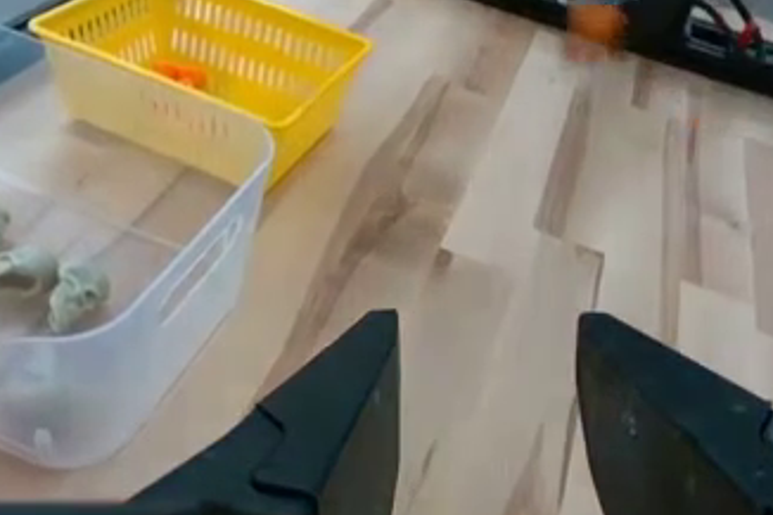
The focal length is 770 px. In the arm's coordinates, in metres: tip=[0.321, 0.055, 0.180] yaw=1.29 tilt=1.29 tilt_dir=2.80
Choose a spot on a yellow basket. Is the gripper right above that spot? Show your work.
Yellow basket: pixel (209, 55)
Spot straight below the gripper: below the image
Error right in the image ≈ -0.118 m
Error up in the image ≈ 0.370 m
Image right, in the arm's axes = (cos(yaw), sin(yaw)) = (cos(1.29), sin(1.29)) = (0.277, 0.961)
Image up, in the arm's axes = (-sin(yaw), cos(yaw)) = (-0.961, 0.277)
Move = error right × image right + error up × image up = -0.118 × (0.277, 0.961) + 0.370 × (-0.961, 0.277) = (-0.388, -0.011) m
Target = tip + move = (0.321, 0.055) + (-0.388, -0.011) = (-0.067, 0.044) m
Length of the move = √((-0.388)² + (-0.011)²) = 0.388 m
Lined up (within 0.02 m)? 0.388 ≥ 0.02, so no
